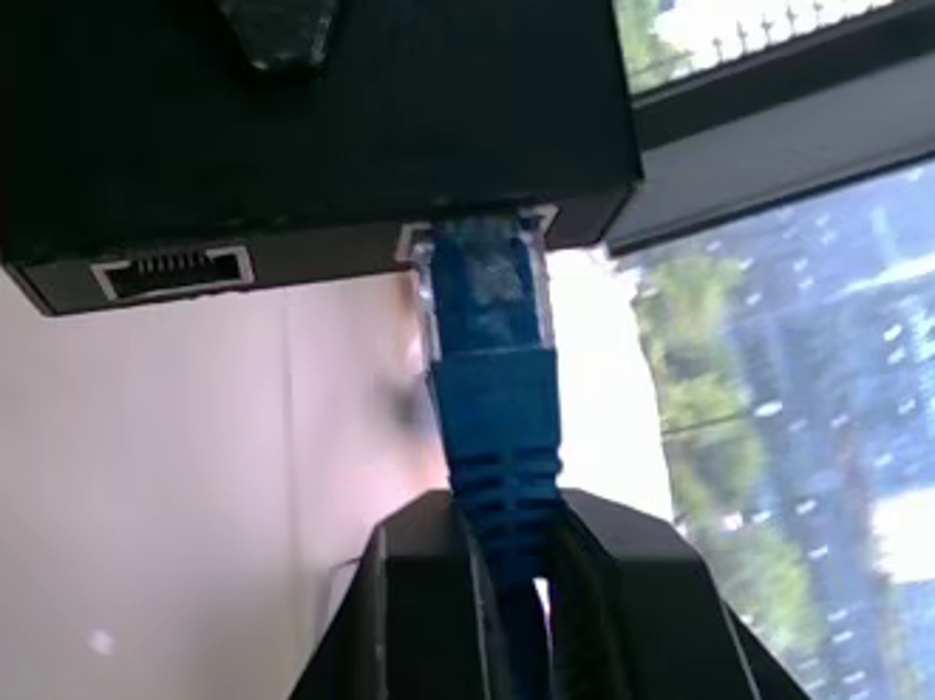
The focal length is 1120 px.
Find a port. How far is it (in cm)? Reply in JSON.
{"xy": [205, 267], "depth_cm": 10.0}
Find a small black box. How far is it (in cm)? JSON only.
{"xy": [168, 168], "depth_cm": 9.3}
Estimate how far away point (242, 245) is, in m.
0.10
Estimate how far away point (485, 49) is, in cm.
9.1
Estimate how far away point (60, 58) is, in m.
0.09
